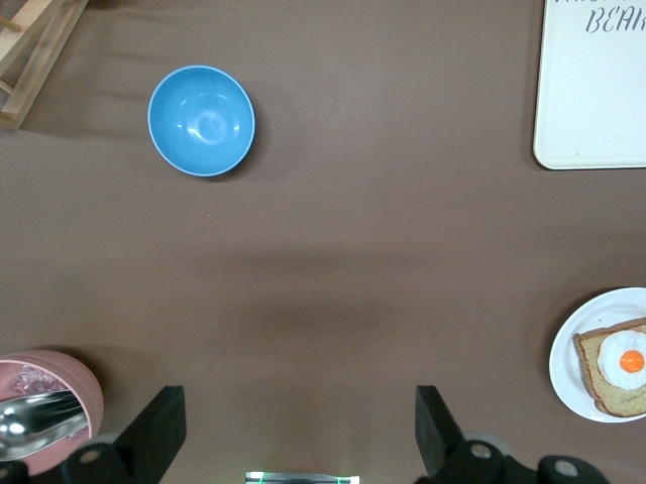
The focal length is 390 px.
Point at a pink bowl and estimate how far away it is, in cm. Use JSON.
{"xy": [75, 375], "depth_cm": 56.1}
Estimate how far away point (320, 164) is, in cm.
55.5
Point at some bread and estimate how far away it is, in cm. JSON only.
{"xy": [618, 402], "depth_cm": 55.8}
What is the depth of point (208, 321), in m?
0.602
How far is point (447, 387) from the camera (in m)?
0.629
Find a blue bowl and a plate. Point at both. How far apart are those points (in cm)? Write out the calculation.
Blue bowl: pixel (200, 110), depth ~ 52.8 cm
Plate: pixel (611, 308), depth ~ 57.9 cm
Offset in the image plane ~ 65.8 cm
Depth offset = 57.9 - 52.8 = 5.1 cm
Distance = sqrt(offset in the image plane**2 + depth offset**2) = sqrt(65.8**2 + 5.1**2) = 66.0 cm
